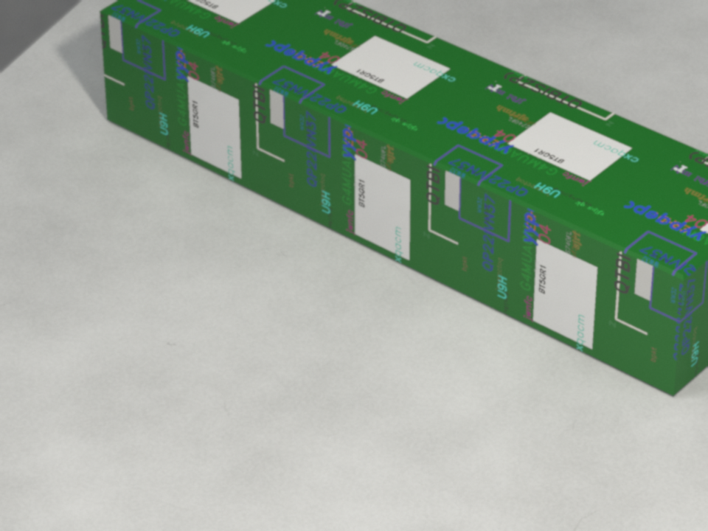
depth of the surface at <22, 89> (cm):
75.2
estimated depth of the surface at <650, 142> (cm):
66.6
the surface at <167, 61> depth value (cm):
70.9
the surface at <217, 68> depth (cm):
69.7
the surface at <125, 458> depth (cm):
62.8
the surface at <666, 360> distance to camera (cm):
64.0
